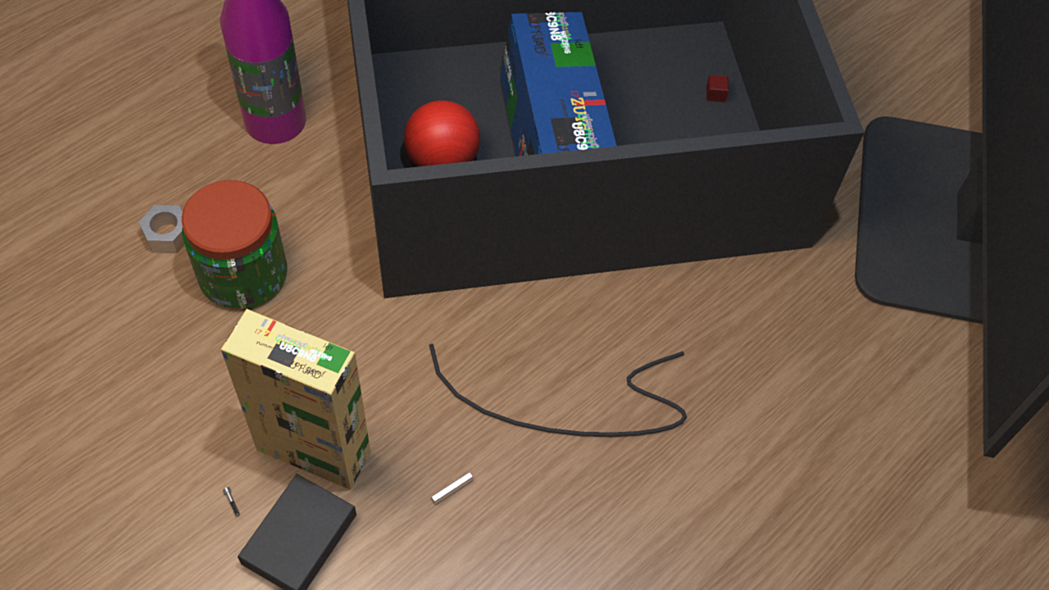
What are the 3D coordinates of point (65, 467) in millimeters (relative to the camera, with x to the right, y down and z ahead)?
(-373, 140, 976)

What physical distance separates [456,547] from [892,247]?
1.611 ft

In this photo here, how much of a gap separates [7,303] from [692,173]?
1.982 feet

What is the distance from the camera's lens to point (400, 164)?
45.14 inches

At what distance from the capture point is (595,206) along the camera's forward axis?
1004 millimetres

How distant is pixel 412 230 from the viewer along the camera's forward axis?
98.9cm

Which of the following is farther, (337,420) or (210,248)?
(210,248)

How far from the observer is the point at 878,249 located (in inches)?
43.80

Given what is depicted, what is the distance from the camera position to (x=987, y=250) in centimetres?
99.4

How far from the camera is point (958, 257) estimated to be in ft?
3.65

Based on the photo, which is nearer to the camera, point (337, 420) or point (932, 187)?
point (337, 420)

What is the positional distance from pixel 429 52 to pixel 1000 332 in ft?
2.02

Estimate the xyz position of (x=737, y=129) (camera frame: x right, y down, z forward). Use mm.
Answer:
(210, -164, 1188)

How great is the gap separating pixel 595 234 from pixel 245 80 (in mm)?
345

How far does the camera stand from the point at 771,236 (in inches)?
43.01

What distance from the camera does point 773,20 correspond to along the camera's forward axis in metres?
1.11

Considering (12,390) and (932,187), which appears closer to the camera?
(12,390)
